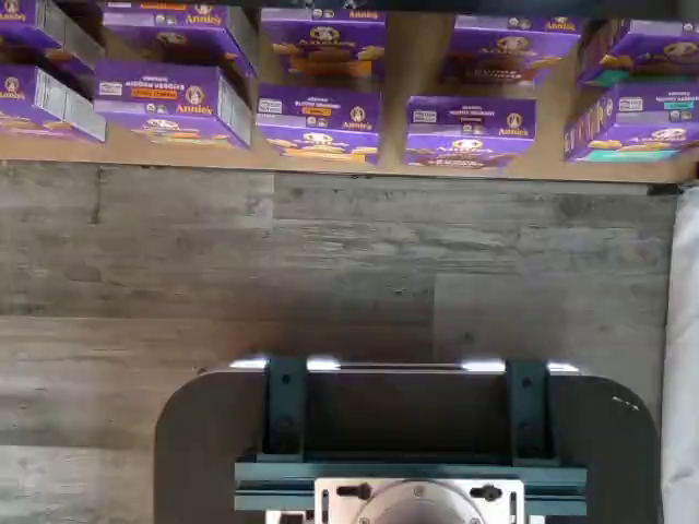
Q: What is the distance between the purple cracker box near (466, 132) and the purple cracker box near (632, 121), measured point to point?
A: 7.0 inches
